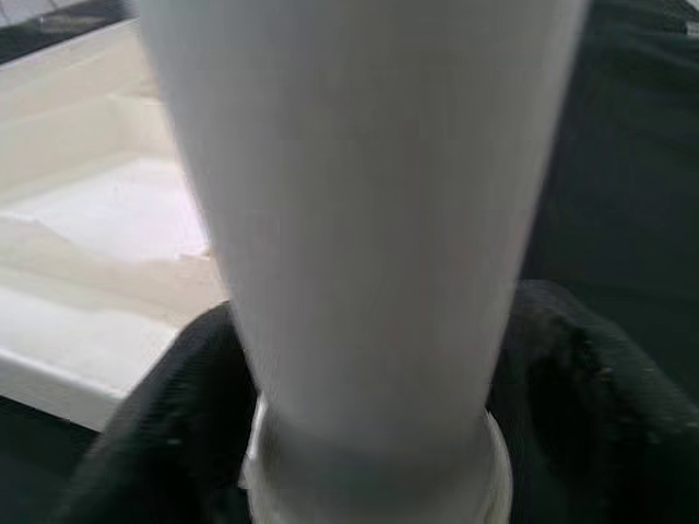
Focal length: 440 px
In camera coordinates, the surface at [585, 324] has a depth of 6.8 cm.
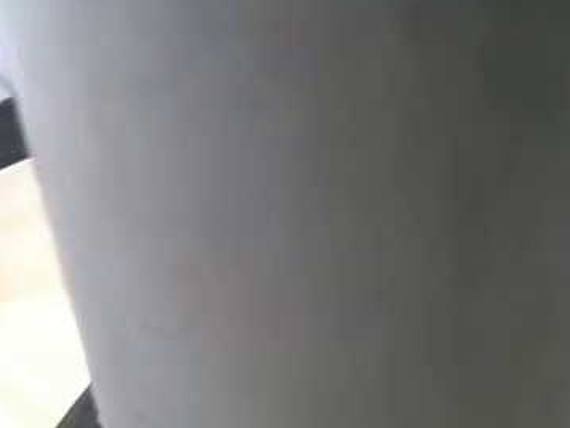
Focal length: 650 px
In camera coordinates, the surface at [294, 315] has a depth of 4.9 cm.
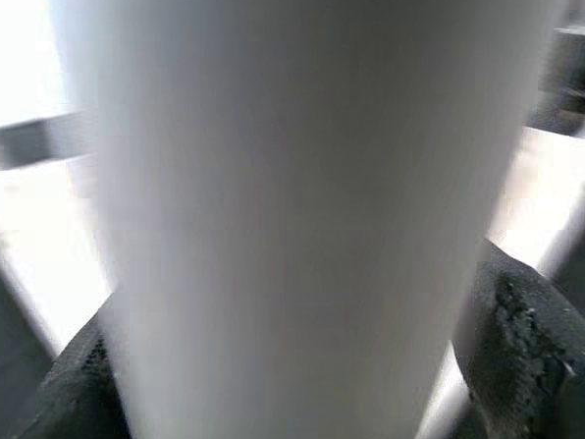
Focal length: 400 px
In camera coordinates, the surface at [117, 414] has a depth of 6.6 cm.
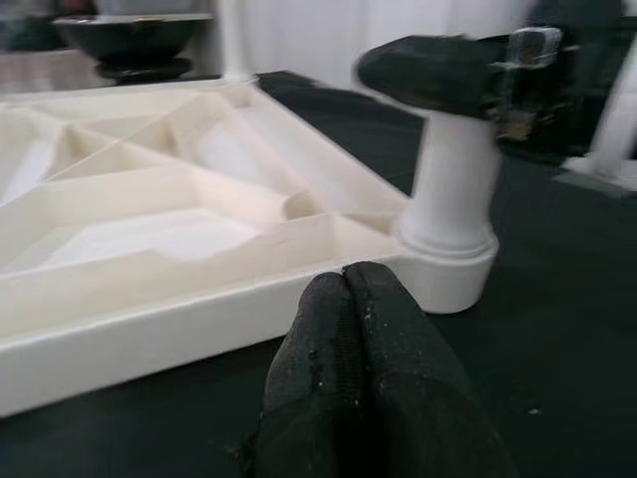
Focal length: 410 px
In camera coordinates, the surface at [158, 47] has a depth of 83.8 cm.
